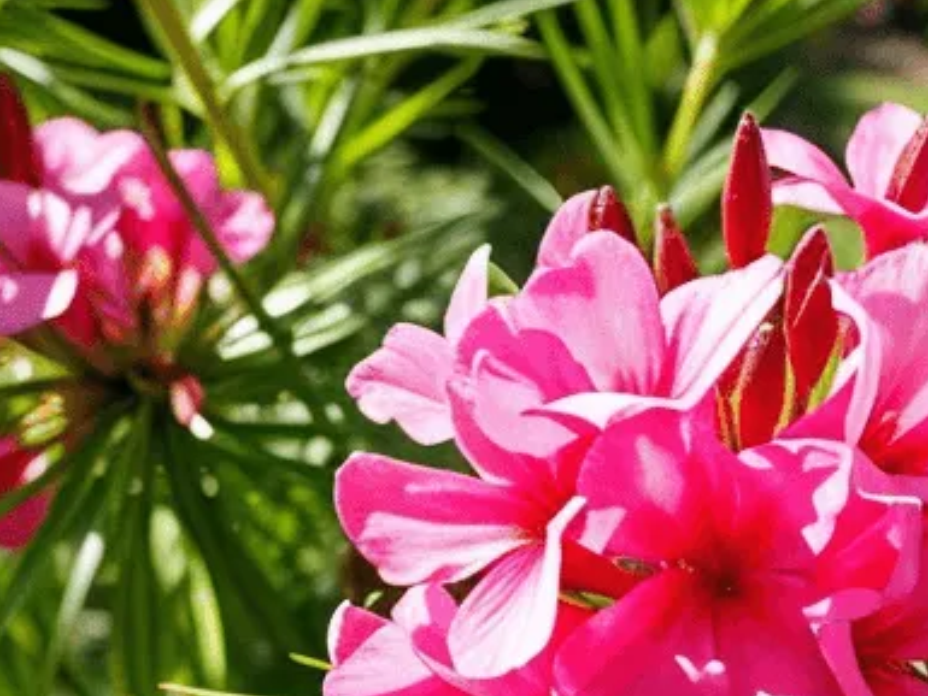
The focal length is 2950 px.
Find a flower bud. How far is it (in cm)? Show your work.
Location: (811, 314)
Opposite edges: (803, 403), (813, 225)
Span in the image = sqrt((813 - 803)^2 + (403 - 225)^2) = 178 px
True span: about 2.8 cm
Depth = focal length * true span / span in the image = 2950 * 2.8 / 178 = 46.4 cm
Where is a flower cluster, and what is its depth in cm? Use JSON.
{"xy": [924, 559], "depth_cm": 44.3}
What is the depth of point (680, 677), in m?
0.437
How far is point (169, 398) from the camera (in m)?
0.607
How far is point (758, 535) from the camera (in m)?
0.439
